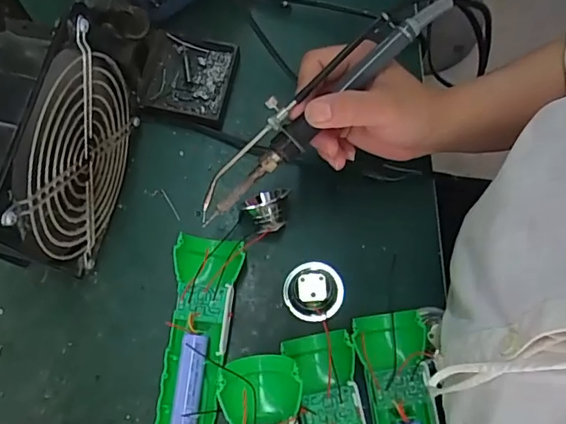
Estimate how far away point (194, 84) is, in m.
0.440
